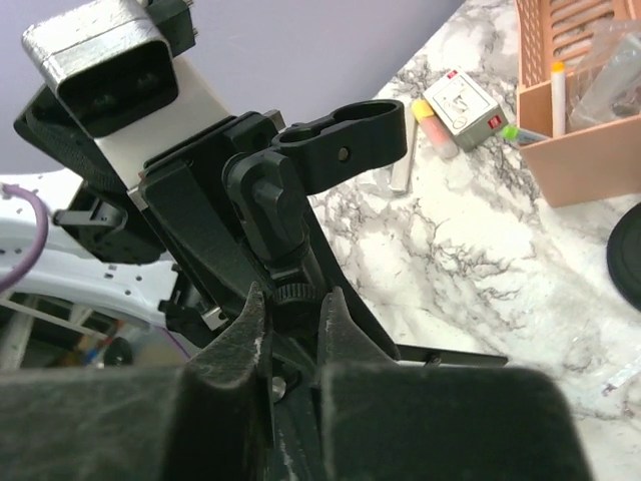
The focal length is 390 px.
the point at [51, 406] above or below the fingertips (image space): below
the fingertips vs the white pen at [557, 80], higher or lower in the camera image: lower
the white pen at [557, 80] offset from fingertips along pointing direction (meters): 0.210
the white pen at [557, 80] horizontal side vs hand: right
